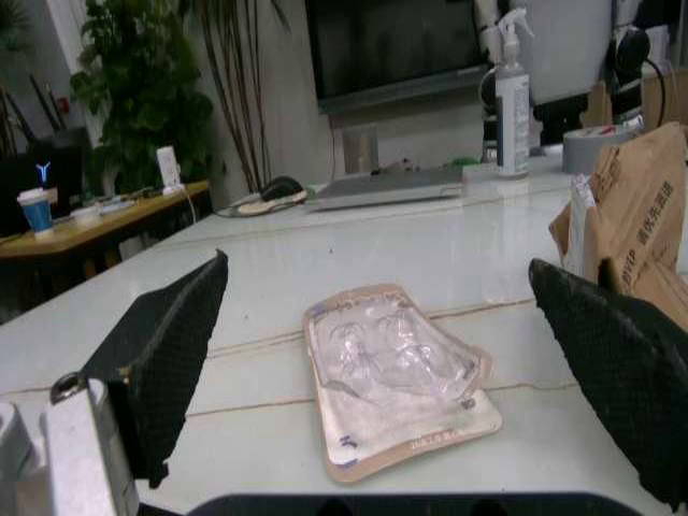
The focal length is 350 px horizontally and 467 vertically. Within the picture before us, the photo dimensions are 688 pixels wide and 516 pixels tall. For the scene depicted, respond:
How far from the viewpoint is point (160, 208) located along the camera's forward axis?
1.485 metres

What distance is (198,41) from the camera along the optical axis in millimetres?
2491

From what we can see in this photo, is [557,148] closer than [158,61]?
Yes

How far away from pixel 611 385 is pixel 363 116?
2.457 metres

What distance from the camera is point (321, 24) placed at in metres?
2.236

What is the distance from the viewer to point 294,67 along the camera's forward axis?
2.491 metres

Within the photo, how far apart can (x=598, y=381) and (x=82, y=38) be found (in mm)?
3188

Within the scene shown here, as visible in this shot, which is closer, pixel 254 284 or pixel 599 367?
pixel 599 367

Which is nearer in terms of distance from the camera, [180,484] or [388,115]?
[180,484]

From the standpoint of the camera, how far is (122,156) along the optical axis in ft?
7.929

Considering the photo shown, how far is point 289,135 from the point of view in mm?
2641

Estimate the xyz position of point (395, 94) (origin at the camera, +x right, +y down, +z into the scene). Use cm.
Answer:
(35.0, -79.2, 220.2)

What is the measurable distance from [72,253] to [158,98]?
1.455m

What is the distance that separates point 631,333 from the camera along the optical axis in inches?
3.09

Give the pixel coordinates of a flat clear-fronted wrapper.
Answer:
[395, 376]

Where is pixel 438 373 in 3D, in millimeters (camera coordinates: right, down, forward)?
(71, 61, 252)

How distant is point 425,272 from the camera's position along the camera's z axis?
0.396 meters

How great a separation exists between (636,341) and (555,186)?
1.884 ft
